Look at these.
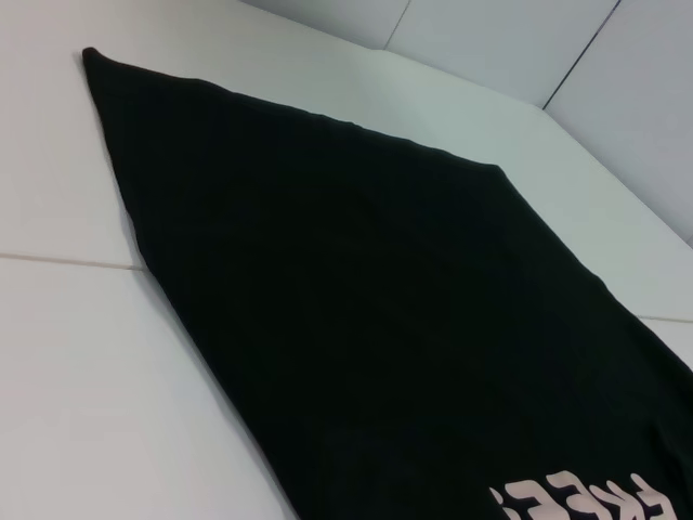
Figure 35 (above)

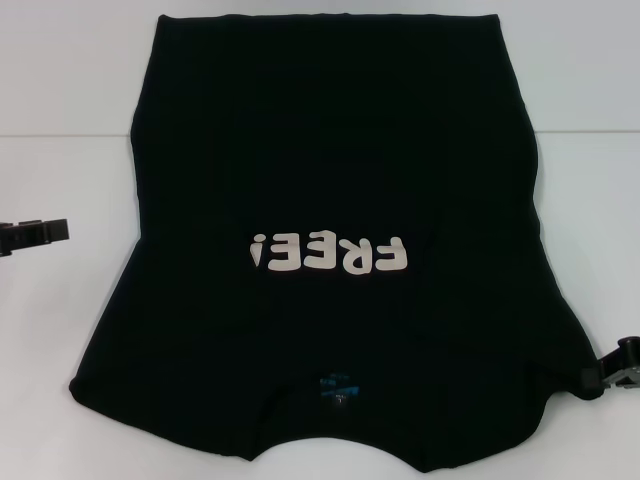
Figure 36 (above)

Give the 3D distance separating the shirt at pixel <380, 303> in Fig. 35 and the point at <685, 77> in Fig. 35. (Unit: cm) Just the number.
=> 88.8
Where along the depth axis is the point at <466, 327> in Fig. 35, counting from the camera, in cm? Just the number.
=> 53.0
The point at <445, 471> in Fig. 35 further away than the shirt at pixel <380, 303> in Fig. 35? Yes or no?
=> No
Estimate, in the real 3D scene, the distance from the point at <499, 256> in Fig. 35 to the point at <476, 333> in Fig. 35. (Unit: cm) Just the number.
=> 15.8
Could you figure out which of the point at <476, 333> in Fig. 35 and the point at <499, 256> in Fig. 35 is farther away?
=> point at <499, 256> in Fig. 35
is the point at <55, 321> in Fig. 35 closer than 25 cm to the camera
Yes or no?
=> No
